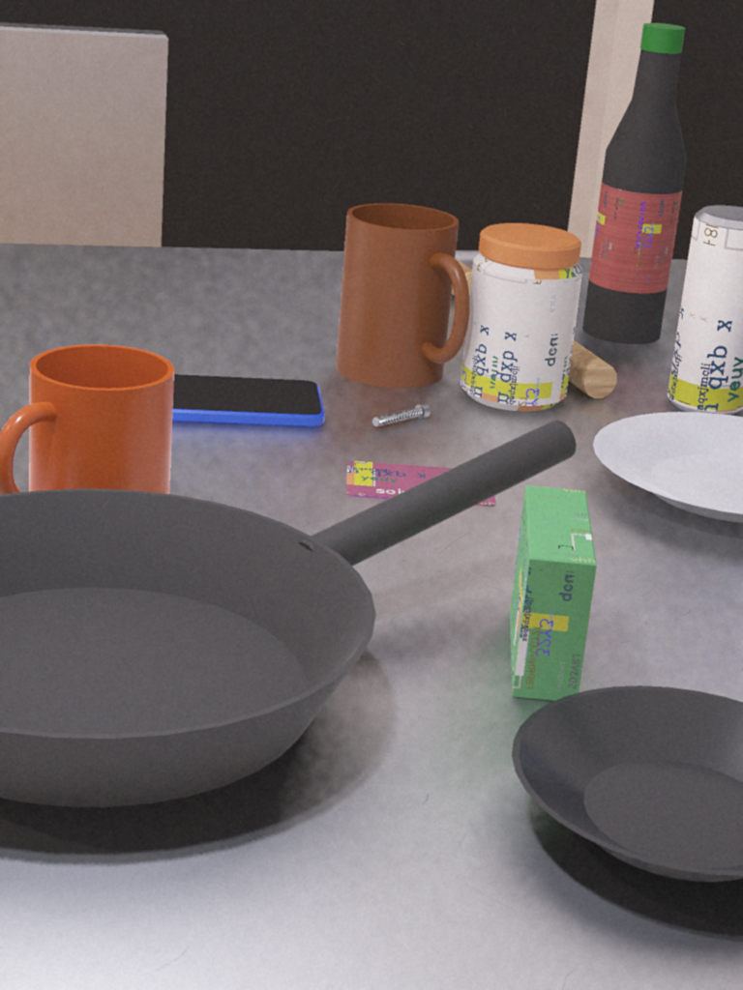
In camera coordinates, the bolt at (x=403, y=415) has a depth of 111.1 centimetres.
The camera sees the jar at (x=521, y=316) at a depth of 112.4 centimetres.
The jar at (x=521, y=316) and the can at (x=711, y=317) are 12.9 centimetres apart.
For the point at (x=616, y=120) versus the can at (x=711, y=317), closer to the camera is the can at (x=711, y=317).
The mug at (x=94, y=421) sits 88.1 centimetres from the camera.
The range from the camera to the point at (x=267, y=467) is 102.6 centimetres.
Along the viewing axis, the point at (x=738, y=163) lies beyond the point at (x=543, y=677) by 344.7 centimetres.
